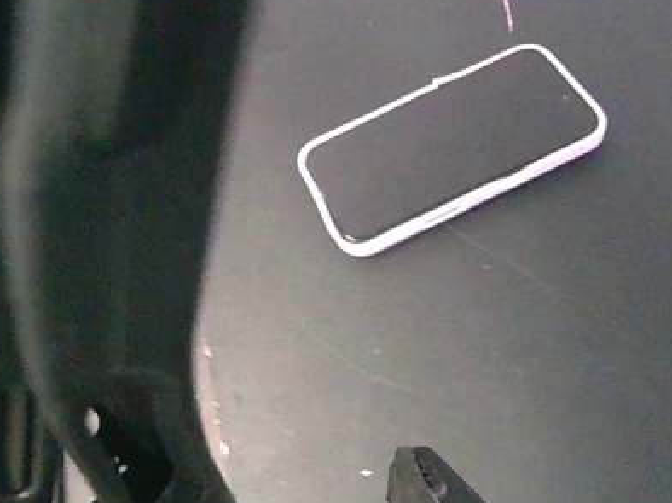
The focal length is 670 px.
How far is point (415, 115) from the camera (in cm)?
36.9
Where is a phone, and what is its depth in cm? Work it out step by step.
Location: (492, 125)
Edge pixels: (318, 208), (580, 83)
Size in the image = √((580 - 318)² + (208 - 83)²) = 290 px
True size ≈ 15.3 cm
Depth = focal length · true size / size in the image = 670 · 15.3 / 290 = 35.3 cm
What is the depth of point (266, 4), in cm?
45.5
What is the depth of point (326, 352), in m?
0.332
